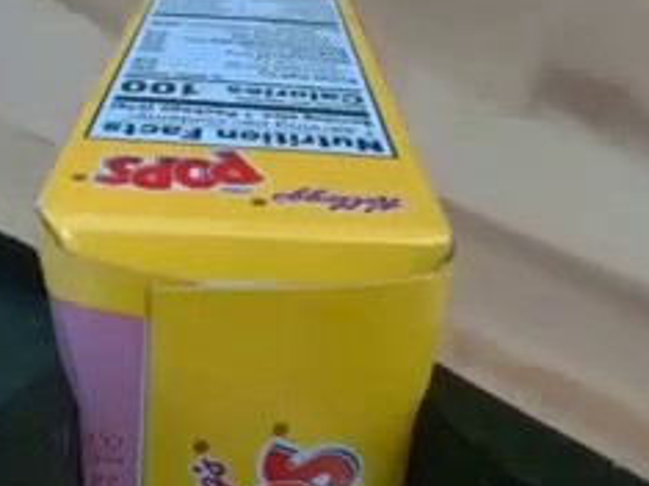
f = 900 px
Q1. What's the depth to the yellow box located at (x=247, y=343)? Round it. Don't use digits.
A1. Nine centimetres

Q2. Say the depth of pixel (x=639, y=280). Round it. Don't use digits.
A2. Thirty-two centimetres

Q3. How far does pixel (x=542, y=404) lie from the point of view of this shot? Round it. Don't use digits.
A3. Thirty-five centimetres

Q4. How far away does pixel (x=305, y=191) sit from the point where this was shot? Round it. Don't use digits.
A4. Ten centimetres

